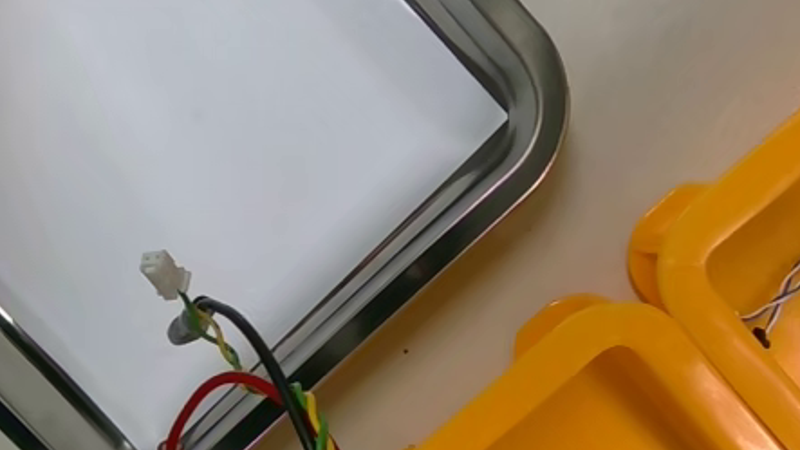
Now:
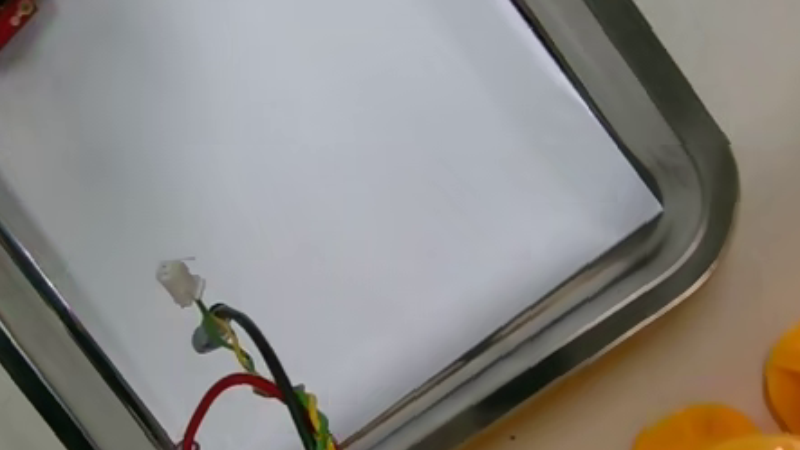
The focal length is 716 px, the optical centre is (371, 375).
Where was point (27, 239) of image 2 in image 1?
out of view
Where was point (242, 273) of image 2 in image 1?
[130, 223]
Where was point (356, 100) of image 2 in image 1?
[213, 43]
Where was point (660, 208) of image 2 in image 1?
[505, 115]
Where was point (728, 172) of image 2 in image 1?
[554, 67]
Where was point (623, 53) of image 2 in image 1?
out of view
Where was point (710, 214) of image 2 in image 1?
[543, 109]
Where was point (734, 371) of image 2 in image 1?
[598, 262]
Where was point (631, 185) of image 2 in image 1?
[478, 95]
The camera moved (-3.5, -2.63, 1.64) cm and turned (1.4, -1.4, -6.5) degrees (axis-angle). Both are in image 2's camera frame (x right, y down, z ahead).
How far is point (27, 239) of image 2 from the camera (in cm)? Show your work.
In image 1: out of view, so can't triangulate
Depth ≈ 29.5 cm
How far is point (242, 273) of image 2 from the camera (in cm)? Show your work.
In image 1: (130, 223)
Lens distortion: small
With the camera's turn undone = (130, 223) rotated by (-1.4, 1.4, 6.5) degrees = (168, 217)
Parallax in x = 168 − 242 = -74 px
Pixels from centre = 168 − 371 = -203 px
Depth = (focal length × move right − pixels from centre × move ahead) / parallax = (716 × (-3.5) − (-203) × 1.64) / (-74) = (-2506 − (-332.92)) / (-74) = -2173.08 / (-74) = 29.4 cm
